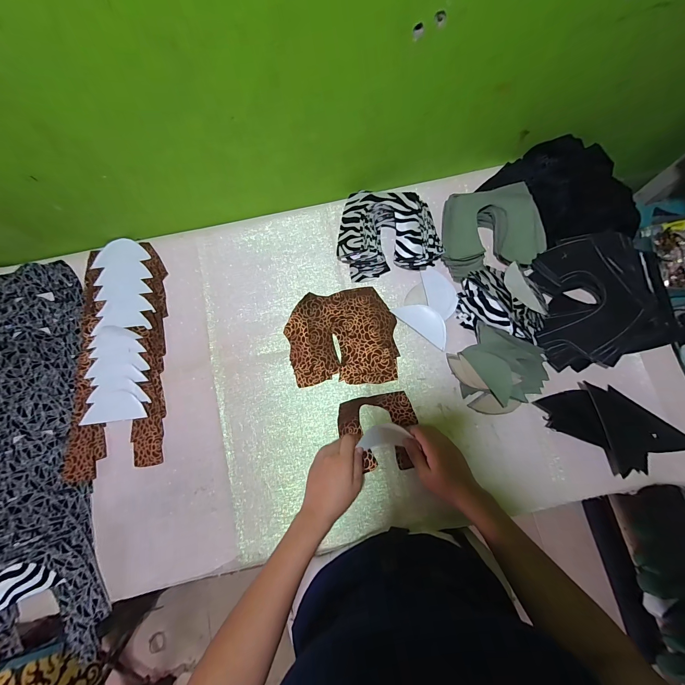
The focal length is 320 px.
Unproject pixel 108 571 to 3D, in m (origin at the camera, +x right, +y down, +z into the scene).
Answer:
(-0.362, 0.354, 0.488)

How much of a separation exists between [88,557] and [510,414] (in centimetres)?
70.4

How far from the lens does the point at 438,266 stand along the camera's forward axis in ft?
1.92

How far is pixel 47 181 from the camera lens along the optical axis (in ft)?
1.53

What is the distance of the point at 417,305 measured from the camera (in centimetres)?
56.4

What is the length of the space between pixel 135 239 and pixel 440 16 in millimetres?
602

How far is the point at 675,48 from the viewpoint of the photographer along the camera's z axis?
0.52 m

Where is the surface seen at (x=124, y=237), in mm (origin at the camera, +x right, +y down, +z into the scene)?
(-419, -201, 606)

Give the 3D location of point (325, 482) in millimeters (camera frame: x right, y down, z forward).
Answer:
(-23, 187, 422)

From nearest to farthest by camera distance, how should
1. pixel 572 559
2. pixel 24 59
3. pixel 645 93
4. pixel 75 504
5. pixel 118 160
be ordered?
pixel 24 59 < pixel 118 160 < pixel 75 504 < pixel 645 93 < pixel 572 559

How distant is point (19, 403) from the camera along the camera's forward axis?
1.785 feet

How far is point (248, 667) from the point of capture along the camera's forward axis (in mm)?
302

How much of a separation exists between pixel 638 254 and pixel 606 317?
0.13 meters

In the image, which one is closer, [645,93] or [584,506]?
[645,93]

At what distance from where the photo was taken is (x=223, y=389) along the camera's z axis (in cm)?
55.1

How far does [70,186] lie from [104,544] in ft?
1.84

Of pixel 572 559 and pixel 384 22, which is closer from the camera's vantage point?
pixel 384 22

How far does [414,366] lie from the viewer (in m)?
0.55

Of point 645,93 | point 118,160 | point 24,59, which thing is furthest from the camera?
point 645,93

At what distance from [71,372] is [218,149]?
45.8 cm

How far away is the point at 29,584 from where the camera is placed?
0.48m

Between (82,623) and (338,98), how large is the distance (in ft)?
2.79

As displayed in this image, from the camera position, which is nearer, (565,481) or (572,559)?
(565,481)
